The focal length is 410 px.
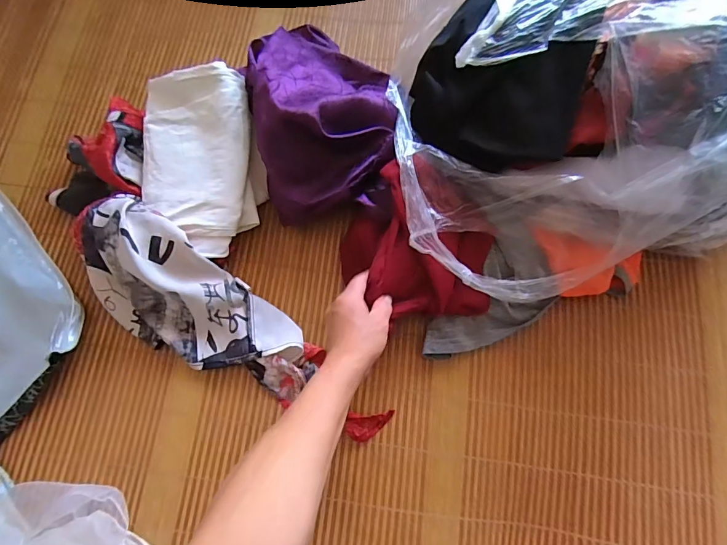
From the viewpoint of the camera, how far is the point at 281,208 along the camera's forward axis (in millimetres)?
492

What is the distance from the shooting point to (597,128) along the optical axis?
0.405m

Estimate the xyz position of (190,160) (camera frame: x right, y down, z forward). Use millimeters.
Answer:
(-209, -134, 492)

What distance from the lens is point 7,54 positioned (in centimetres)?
60.9

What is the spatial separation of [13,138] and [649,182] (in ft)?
2.571

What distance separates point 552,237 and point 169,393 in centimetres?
47.9

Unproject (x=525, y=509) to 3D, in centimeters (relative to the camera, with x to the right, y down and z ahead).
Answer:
(18.1, 26.4, 45.5)

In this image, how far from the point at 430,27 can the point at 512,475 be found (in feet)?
1.838

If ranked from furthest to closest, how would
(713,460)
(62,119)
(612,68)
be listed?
(62,119) → (713,460) → (612,68)

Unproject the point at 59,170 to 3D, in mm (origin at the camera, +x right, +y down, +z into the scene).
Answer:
(-413, -139, 556)

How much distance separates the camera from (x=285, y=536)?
24.8 centimetres

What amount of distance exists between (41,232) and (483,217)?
0.550 meters

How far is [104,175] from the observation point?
0.492 metres

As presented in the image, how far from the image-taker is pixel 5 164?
1.810 feet

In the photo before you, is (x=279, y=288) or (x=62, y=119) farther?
(x=62, y=119)

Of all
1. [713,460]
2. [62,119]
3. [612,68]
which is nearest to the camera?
[612,68]

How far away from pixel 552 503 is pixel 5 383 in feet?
2.062

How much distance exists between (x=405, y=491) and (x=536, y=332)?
236mm

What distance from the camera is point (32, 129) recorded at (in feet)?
1.886

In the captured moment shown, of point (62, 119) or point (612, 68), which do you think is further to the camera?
point (62, 119)

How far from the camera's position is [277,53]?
0.472 m

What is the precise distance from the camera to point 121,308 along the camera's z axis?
1.593 ft

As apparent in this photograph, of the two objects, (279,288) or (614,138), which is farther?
(279,288)
